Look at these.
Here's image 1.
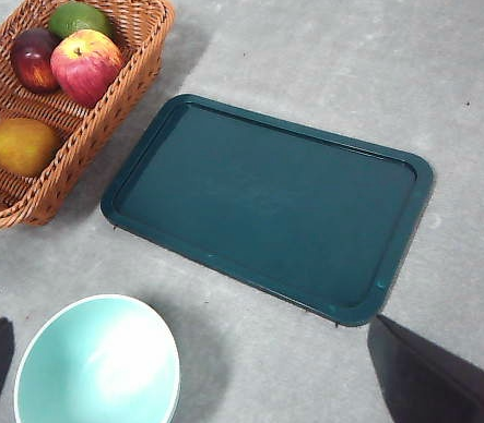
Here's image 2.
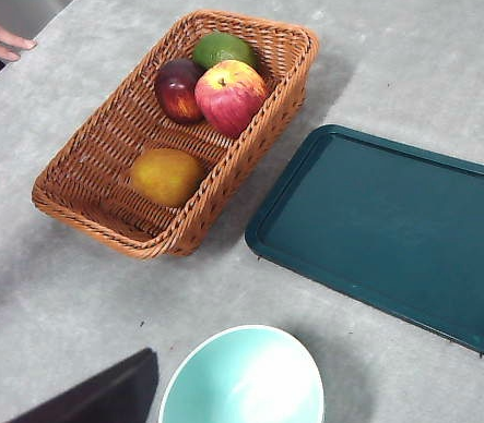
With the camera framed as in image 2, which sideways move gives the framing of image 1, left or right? Right
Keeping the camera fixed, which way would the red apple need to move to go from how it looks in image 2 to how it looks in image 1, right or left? Left
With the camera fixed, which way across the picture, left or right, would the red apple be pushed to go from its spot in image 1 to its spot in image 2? Right
